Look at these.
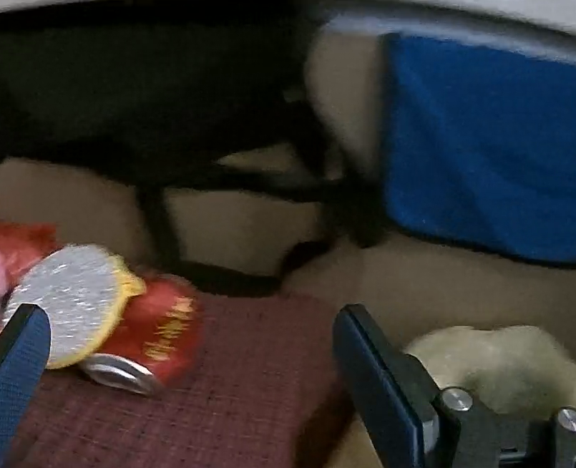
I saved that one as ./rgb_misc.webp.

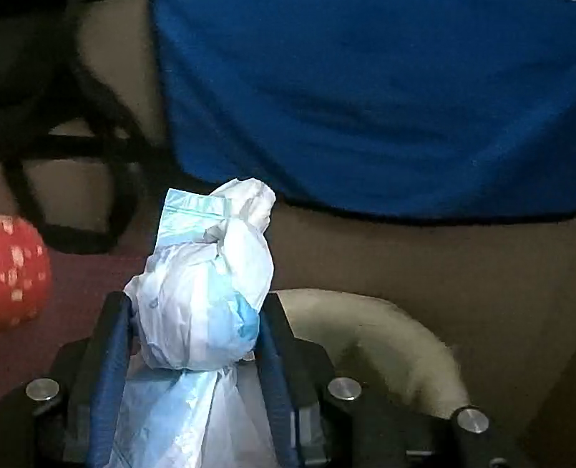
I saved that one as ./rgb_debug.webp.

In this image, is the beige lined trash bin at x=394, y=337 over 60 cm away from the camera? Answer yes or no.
no
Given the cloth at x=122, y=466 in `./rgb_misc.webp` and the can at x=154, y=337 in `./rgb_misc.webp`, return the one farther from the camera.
the can
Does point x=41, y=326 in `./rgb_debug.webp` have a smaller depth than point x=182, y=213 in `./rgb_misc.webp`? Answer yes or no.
yes
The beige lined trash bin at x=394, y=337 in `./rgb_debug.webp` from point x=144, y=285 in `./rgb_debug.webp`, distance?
approximately 28 cm
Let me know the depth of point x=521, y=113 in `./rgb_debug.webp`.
approximately 26 cm
